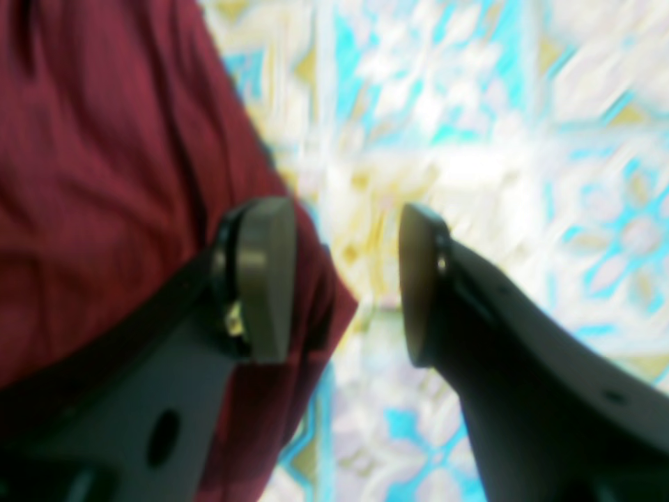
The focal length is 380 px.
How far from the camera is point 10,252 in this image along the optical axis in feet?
0.56

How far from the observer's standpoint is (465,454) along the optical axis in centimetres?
15.8

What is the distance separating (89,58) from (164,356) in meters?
0.17

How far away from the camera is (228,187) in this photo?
0.561 ft

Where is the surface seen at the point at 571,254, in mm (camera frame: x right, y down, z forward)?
(101, 2, 160)

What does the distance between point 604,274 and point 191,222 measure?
181 millimetres

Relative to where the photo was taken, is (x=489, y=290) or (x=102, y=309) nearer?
(x=489, y=290)

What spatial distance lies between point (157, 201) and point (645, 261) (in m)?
0.21

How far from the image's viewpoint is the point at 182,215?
17.4 centimetres

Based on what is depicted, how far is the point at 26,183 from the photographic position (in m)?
0.17

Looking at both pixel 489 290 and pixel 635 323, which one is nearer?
pixel 489 290

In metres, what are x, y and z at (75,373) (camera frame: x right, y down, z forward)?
(-0.039, 0.019, 0.058)

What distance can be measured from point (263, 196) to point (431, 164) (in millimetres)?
75

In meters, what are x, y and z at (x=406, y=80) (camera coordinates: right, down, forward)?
(0.032, -0.076, 0.170)

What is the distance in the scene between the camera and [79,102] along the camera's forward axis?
174 mm

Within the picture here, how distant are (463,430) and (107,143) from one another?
0.20 metres

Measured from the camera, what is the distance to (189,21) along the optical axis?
6.85 inches

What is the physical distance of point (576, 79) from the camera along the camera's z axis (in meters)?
0.17

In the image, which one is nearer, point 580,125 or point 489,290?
point 489,290

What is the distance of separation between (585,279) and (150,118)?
20.3 cm

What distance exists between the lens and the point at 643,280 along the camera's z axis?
15.8 cm
